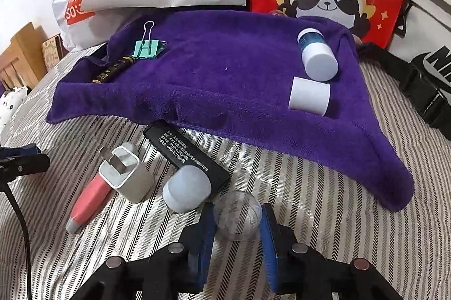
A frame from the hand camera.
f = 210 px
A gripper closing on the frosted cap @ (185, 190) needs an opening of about 2.9 cm.
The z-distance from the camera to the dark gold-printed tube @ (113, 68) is 21.0 cm.
